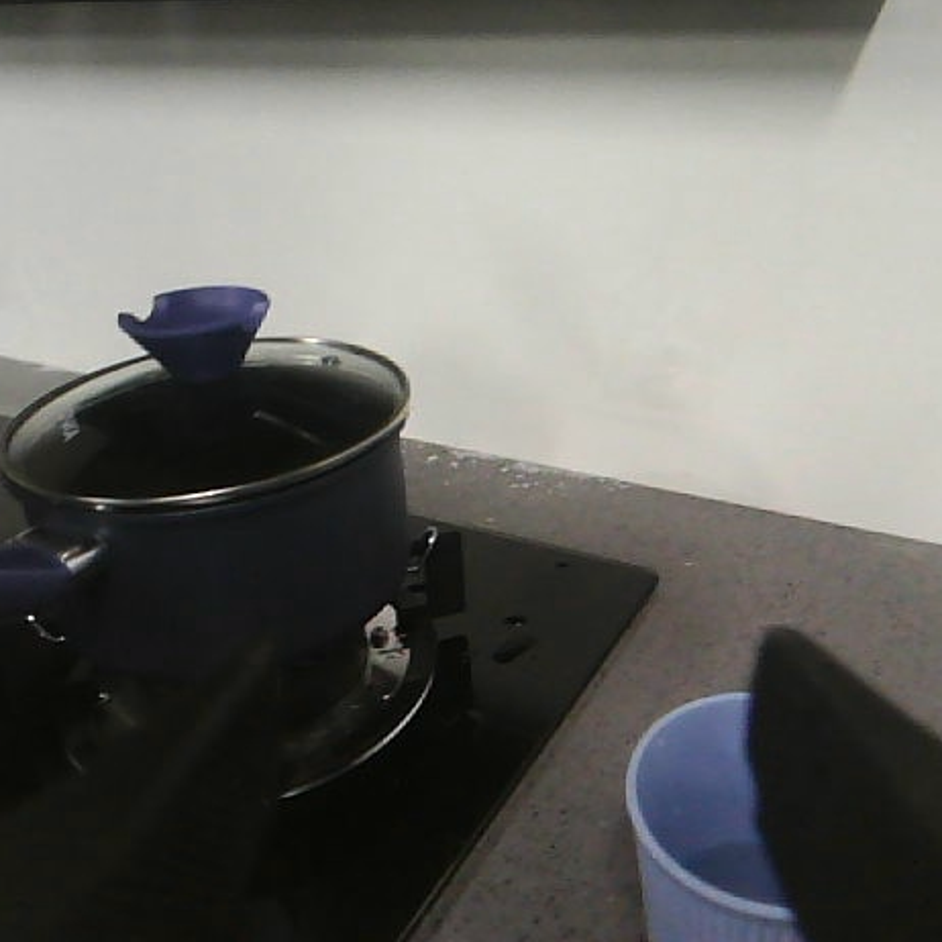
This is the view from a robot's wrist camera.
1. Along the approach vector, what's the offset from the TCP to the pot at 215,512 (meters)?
0.234 meters
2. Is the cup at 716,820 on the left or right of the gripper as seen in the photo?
Right
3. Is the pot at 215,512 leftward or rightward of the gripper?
Left
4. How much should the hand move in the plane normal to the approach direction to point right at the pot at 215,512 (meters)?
0.114 meters to the left and 0.087 meters down
